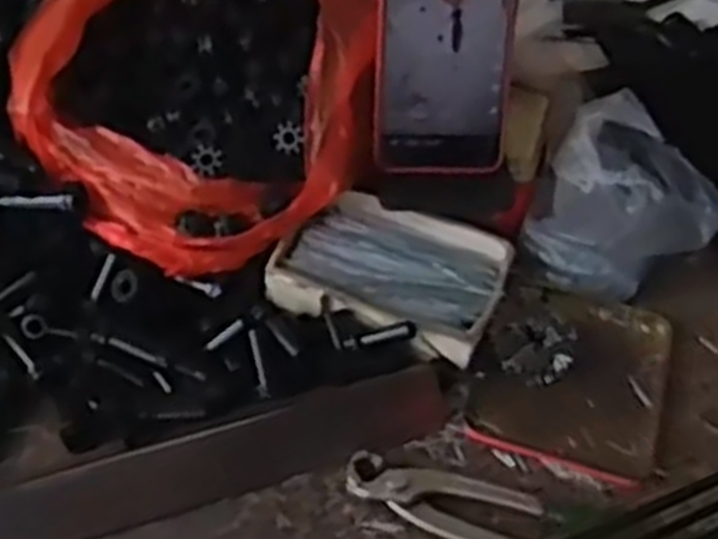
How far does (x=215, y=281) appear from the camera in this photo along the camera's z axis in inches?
23.57

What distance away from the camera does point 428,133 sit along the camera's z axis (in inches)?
24.56

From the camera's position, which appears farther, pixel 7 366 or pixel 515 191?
pixel 515 191

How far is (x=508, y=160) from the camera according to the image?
65.4 cm

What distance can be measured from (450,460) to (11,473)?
0.231 m

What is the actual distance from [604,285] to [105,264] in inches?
11.64

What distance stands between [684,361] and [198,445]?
0.286 meters

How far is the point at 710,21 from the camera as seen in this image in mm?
817

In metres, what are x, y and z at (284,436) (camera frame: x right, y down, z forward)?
(-0.039, 0.088, 0.557)

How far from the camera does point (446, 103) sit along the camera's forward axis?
619 millimetres

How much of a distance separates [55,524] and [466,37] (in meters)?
0.346

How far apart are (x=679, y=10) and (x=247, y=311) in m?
0.441

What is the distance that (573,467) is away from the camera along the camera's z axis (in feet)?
1.866

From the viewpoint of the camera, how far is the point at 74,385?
56.7 cm

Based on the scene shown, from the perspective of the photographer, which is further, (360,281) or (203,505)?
(360,281)

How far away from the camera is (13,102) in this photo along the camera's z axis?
59.4cm

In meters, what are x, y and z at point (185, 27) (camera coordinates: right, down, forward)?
(-0.106, -0.148, 0.641)

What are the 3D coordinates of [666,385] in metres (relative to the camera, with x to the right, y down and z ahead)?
(0.174, 0.066, 0.610)

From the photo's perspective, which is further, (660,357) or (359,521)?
(660,357)

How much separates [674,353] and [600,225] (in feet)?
0.290

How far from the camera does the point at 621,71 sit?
31.22 inches
